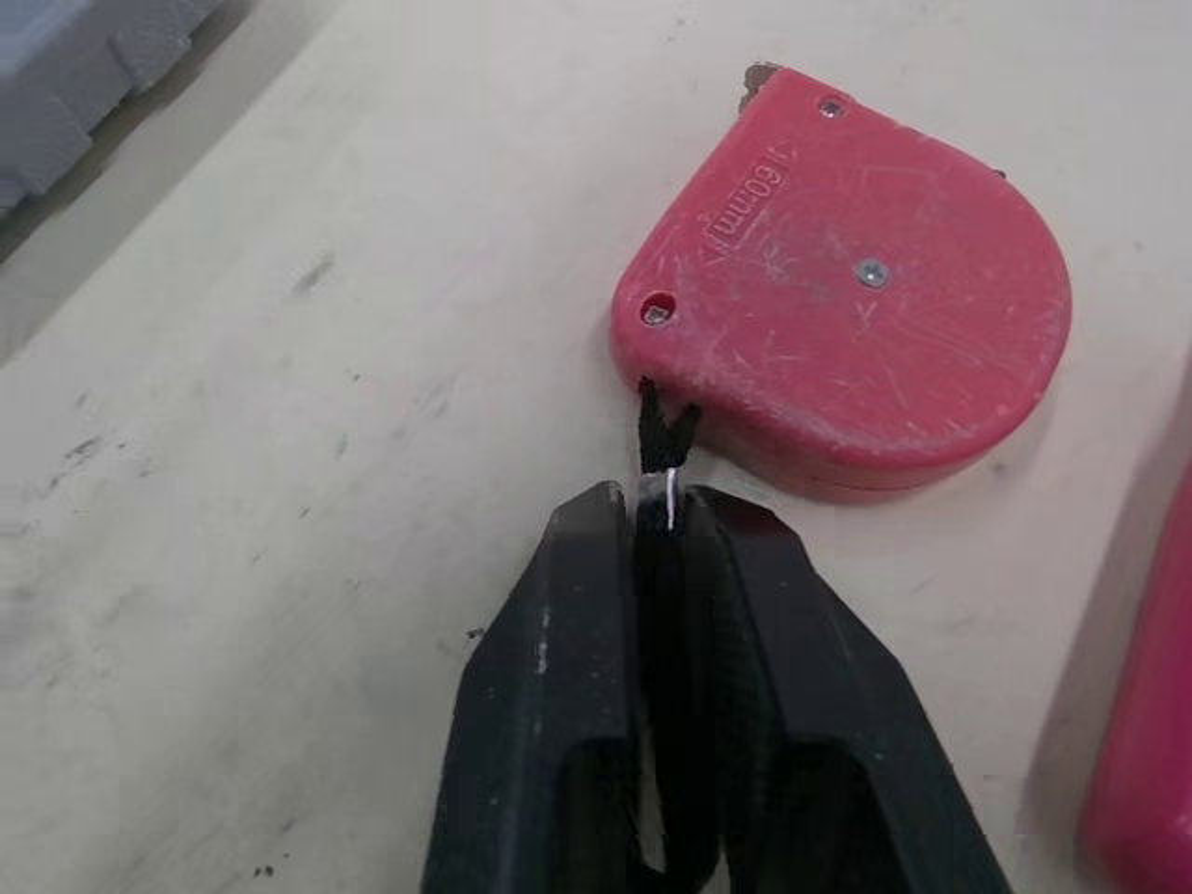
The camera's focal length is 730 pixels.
<question>How far into the scene is the tape measure seen at (857, 356), counting from the camera in centimeters? Round it. Return JSON.</question>
<answer>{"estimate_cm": 9}</answer>
<question>Determine the physical width of the tape measure seen at (857, 356). Give it in centimeters. Round it. Return JSON.</question>
<answer>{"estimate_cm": 6}</answer>
<question>How far is the short black strap seen at (662, 434) from where the picture was taken in centimeters? Round it. Return JSON.</question>
<answer>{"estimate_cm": 10}</answer>
